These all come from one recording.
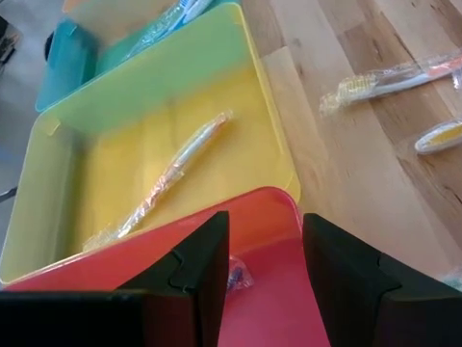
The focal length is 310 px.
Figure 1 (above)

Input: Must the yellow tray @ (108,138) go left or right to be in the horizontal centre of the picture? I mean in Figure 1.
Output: right
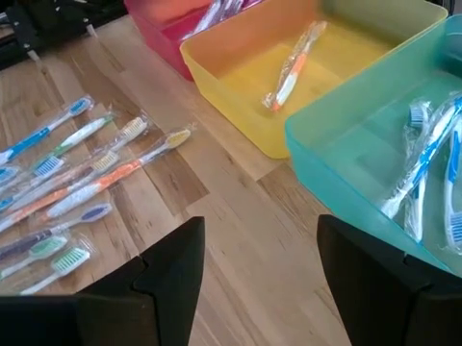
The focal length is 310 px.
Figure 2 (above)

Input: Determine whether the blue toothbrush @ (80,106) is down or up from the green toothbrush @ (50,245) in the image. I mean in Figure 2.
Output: up
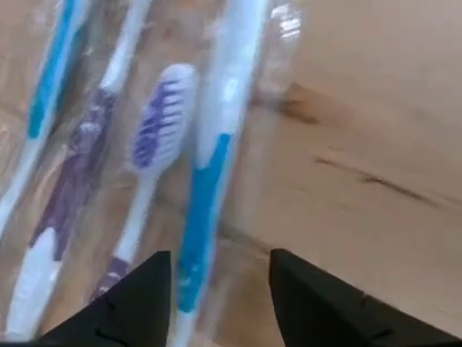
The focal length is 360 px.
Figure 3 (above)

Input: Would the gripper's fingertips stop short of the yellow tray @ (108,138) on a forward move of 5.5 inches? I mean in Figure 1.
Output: yes
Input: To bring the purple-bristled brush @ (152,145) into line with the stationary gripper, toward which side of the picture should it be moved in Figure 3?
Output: right
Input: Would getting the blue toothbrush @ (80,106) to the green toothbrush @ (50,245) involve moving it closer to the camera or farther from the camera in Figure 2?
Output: closer
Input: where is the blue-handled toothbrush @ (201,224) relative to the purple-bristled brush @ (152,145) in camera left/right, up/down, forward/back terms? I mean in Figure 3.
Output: right: 0.5 inches, down: 0.9 inches and forward: 0.3 inches
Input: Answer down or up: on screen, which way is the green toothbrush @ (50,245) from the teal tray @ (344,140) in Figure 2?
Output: down
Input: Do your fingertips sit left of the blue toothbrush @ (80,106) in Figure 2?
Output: no
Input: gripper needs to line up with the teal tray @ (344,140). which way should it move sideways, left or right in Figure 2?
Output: right
